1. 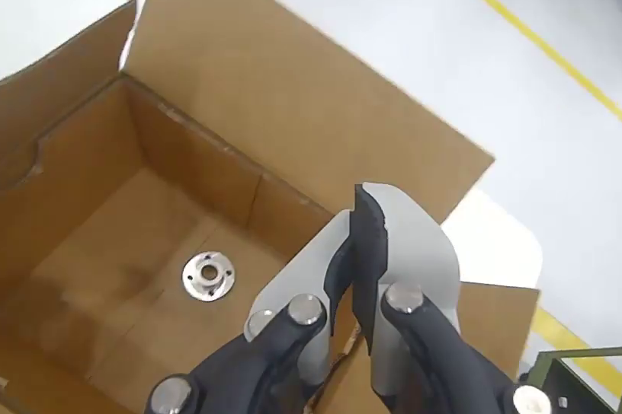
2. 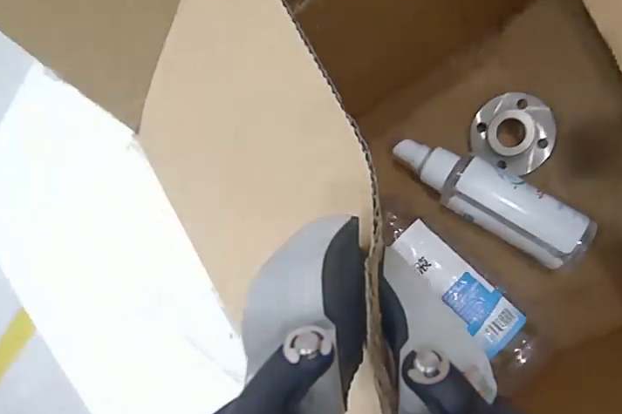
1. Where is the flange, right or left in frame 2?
right
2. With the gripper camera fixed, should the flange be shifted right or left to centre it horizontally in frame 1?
right
